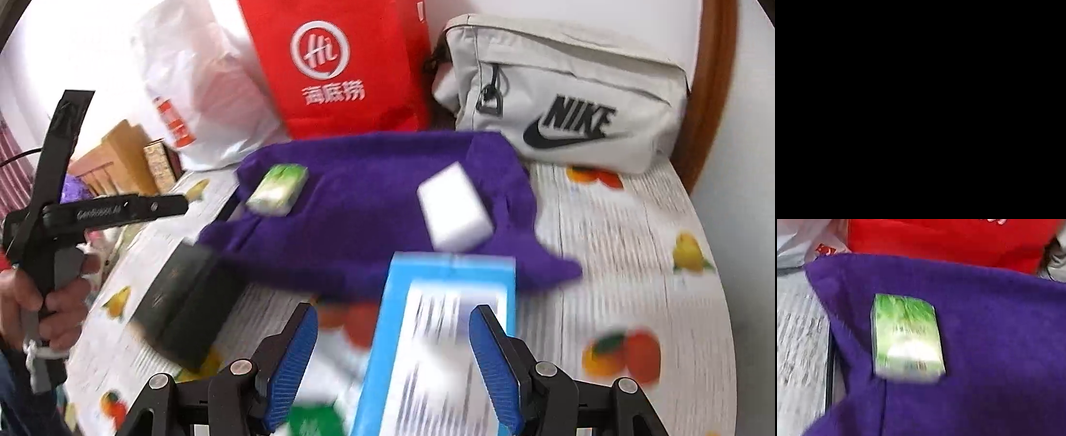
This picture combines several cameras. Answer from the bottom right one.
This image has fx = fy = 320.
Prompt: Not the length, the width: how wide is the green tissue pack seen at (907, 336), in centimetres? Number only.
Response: 5.7

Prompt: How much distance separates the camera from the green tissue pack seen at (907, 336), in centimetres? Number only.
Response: 25.6

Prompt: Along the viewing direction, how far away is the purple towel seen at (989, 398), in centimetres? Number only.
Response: 27.0

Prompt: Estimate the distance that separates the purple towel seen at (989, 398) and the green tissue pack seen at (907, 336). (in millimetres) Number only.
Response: 89

